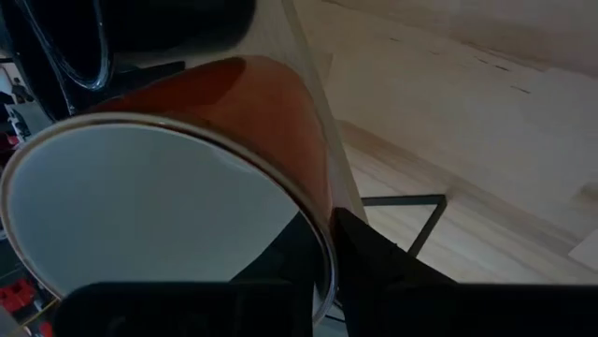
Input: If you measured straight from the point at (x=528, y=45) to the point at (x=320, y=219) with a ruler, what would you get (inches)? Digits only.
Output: 9.2
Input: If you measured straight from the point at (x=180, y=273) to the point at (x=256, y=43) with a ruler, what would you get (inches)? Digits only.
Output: 5.5
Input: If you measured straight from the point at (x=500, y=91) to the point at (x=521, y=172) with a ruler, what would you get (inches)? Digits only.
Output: 2.8
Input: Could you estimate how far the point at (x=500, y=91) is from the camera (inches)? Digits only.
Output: 9.4
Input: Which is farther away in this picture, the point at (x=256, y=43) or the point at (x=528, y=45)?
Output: point at (x=528, y=45)
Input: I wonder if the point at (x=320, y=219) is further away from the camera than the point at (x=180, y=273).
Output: No
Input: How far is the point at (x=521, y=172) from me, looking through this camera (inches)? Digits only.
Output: 9.9
